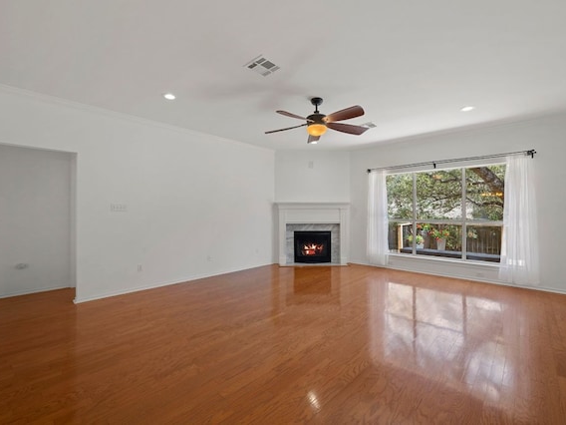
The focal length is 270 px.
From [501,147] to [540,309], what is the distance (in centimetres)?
277

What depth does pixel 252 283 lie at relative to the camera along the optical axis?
15.7ft

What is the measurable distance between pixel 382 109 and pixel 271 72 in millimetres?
1899

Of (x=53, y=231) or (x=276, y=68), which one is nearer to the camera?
(x=276, y=68)

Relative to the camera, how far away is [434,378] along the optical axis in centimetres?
206

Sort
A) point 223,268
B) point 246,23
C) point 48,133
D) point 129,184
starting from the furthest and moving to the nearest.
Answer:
point 223,268 → point 129,184 → point 48,133 → point 246,23

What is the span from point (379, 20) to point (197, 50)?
5.27ft

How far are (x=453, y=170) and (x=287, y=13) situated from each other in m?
4.88

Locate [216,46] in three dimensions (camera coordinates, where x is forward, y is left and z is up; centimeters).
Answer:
(243, 60, 150)

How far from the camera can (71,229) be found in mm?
4704

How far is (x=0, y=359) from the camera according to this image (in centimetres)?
242

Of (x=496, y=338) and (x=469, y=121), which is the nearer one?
(x=496, y=338)

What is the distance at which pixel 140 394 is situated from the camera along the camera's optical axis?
1.94 metres

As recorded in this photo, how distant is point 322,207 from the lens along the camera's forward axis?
6413 millimetres

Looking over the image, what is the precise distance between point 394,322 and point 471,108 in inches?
128

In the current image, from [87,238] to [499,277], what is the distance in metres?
6.78

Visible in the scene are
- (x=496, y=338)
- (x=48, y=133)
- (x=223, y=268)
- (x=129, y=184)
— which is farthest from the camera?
(x=223, y=268)

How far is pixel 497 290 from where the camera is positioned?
4309 mm

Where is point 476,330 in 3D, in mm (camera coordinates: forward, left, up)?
(2880, -2136, -1301)

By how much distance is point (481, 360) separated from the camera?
7.54ft

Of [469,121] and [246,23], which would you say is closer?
[246,23]

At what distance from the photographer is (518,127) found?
14.7ft

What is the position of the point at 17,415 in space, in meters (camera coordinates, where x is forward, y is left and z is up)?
(1.75, 1.70, -1.30)
